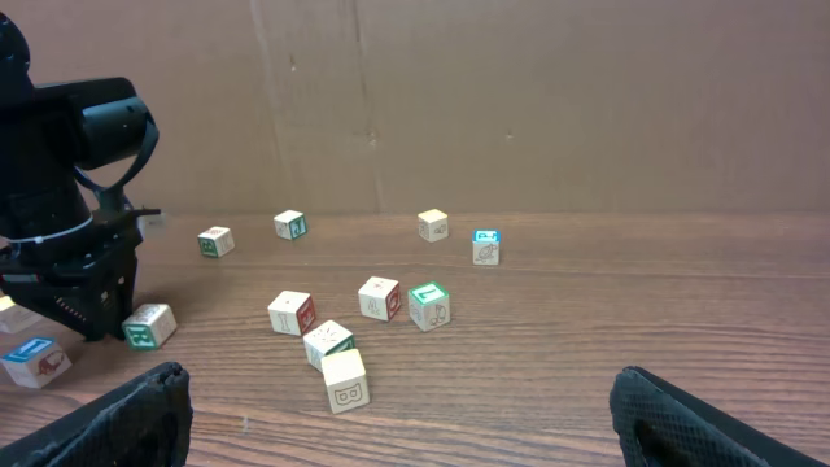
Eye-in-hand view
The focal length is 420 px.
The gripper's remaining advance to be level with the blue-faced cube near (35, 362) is 8.1 in.
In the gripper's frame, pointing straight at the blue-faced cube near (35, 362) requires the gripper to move down.
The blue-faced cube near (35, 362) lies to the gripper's left.
